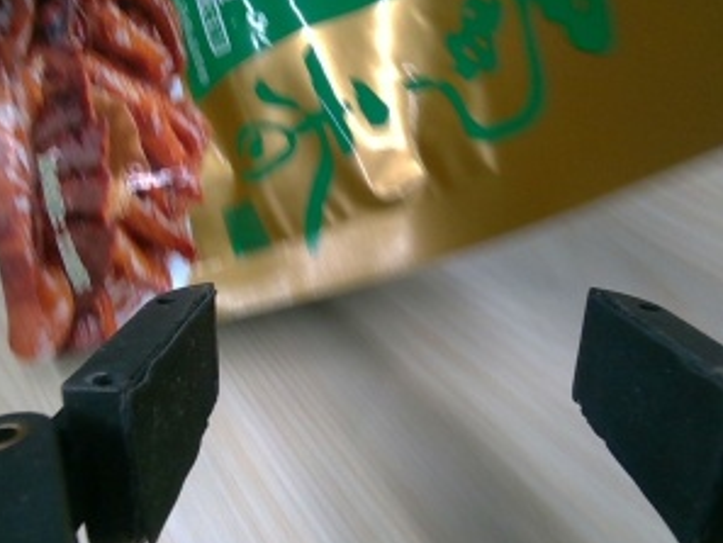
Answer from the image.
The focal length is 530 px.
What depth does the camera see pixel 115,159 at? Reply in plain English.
Somewhere near 14.5 cm.
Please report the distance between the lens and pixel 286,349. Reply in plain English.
16.7 cm or so.
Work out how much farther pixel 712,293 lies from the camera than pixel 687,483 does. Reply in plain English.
by 7.6 cm
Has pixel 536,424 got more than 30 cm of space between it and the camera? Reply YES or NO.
NO.
